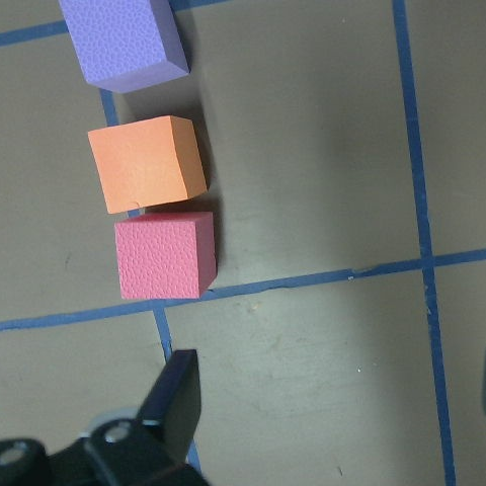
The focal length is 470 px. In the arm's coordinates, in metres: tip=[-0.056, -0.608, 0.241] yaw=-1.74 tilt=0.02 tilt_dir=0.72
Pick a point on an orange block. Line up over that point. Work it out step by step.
Orange block: pixel (149, 164)
Going straight down, the gripper lands at: (332, 231)
Error right in the image: about -0.130 m
Error up in the image: about 0.061 m
Image right, in the arm's axes = (cos(yaw), sin(yaw)) = (cos(-1.74), sin(-1.74)) = (-0.168, -0.986)
Image up, in the arm's axes = (-sin(yaw), cos(yaw)) = (0.986, -0.168)
Move = error right * image right + error up * image up = -0.130 * (-0.168, -0.986) + 0.061 * (0.986, -0.168) = (0.082, 0.118) m
Goal = tip + move = (-0.056, -0.608) + (0.082, 0.118) = (0.026, -0.490) m
Length of the move = sqrt(0.082^2 + 0.118^2) = 0.144 m
Lined up before moving (within 0.02 m)? 0.144 >= 0.02, so no
